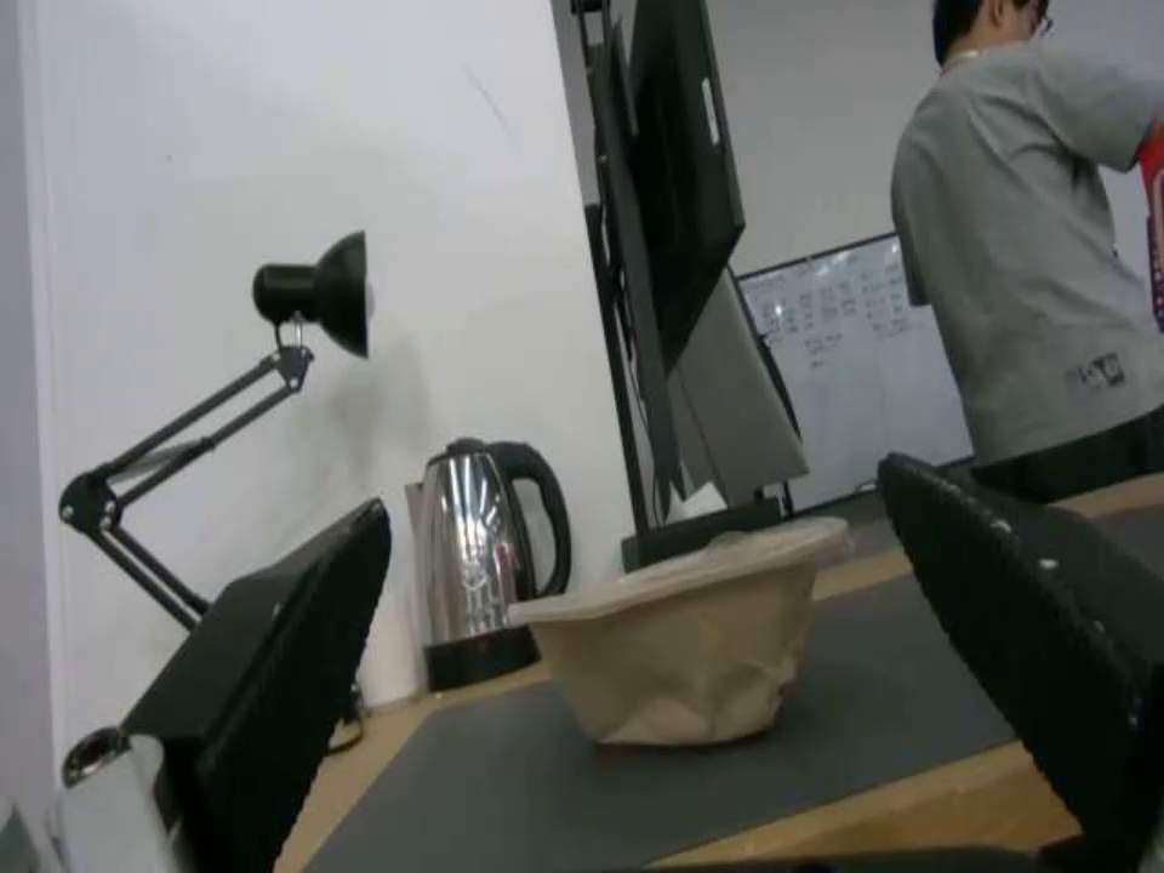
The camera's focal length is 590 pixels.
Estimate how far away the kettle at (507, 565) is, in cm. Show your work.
Physical size ≈ 20.0 cm
Edges: (417, 565), (570, 565)
Size in pixels = 570 - 417 = 153 px
Distance from the camera = focal length · physical size / size in pixels = 590 · 20.0 / 153 = 77.1 cm
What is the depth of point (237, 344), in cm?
90.3
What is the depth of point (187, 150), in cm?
93.5
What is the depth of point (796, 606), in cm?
26.9
